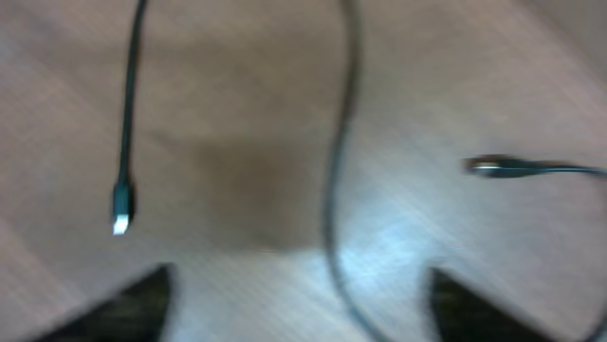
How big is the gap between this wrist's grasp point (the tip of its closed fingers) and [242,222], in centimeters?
13.2

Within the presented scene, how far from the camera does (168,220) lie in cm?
21.7

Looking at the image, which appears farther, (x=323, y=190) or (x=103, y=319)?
(x=323, y=190)

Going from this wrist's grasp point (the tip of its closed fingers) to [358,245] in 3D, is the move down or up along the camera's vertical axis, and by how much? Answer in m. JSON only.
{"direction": "down", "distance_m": 0.020}

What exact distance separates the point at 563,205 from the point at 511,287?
7.4cm

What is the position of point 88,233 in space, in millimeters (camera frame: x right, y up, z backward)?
(-151, -43, -213)

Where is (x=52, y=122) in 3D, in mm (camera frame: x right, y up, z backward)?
(-177, 35, -214)

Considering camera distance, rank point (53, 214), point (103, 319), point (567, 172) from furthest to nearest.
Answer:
1. point (567, 172)
2. point (53, 214)
3. point (103, 319)

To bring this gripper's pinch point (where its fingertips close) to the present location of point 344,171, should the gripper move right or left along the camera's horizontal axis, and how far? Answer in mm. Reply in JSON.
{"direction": "right", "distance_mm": 30}

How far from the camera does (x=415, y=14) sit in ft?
0.75

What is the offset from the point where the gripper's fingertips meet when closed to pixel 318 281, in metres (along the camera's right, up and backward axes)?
(0.011, -0.045, -0.126)

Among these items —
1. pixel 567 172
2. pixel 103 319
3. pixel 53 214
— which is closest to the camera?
pixel 103 319

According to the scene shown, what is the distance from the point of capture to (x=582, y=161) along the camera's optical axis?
0.23 metres

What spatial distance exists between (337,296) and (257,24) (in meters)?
0.21

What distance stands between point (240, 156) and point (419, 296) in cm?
16.6

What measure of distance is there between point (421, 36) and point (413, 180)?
0.11 metres

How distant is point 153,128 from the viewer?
218 millimetres

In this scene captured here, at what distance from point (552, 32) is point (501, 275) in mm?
184

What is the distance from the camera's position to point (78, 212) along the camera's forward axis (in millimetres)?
213

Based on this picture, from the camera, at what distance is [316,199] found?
222 millimetres

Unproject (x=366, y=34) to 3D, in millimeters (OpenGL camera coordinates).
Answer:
(46, 101, -227)

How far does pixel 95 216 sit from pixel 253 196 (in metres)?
0.11

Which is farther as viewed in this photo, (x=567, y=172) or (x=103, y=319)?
(x=567, y=172)

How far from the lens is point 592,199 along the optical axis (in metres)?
0.23

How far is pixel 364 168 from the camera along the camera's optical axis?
8.85 inches

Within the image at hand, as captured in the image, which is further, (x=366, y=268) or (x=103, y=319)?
(x=366, y=268)

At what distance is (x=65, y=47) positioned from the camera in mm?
216
